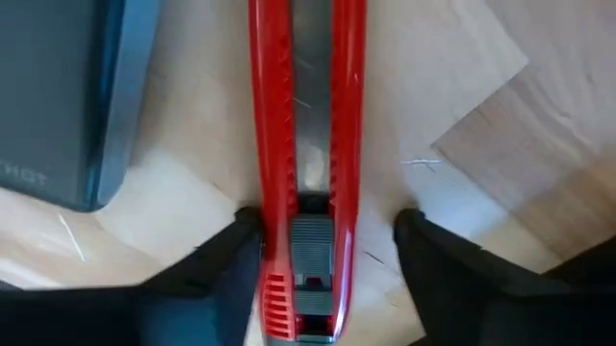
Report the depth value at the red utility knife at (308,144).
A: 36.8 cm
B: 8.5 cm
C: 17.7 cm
B

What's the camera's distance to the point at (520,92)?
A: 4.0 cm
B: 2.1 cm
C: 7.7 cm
C

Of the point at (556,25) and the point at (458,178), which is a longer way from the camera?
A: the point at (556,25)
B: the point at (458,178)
B

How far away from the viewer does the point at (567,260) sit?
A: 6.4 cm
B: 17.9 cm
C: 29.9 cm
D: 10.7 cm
D

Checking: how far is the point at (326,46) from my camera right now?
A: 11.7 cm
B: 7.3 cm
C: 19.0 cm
B

